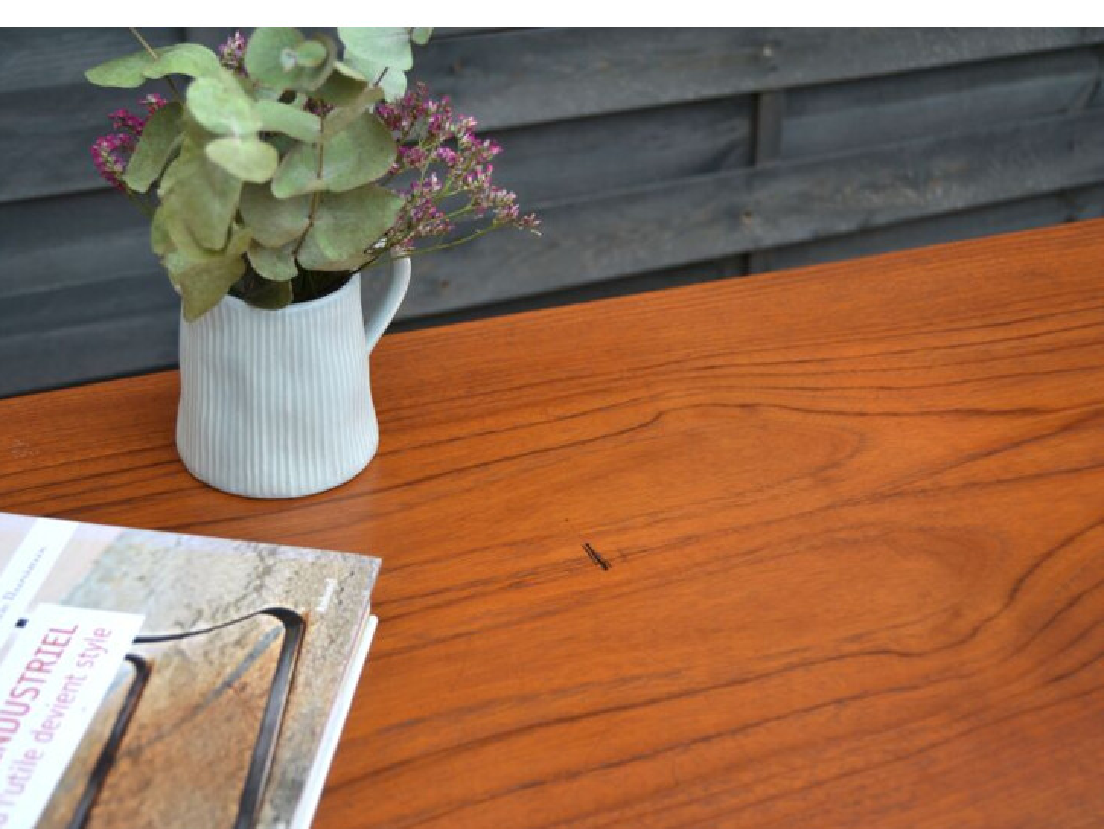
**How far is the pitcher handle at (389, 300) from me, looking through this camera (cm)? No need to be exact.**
From where the picture was taken, the pitcher handle at (389, 300) is about 100 centimetres away.

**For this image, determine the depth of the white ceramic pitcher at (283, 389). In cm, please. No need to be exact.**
Seen from the camera, the white ceramic pitcher at (283, 389) lies at a depth of 94 centimetres.

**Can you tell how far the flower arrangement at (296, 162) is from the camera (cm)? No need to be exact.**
The flower arrangement at (296, 162) is at a depth of 88 centimetres.

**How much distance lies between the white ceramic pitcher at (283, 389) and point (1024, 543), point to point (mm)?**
Between the white ceramic pitcher at (283, 389) and point (1024, 543), the distance is 363 millimetres.

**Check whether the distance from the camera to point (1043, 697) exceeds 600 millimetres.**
yep

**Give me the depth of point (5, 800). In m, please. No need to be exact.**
Along the camera's viewing axis, point (5, 800) is 0.80 metres out.

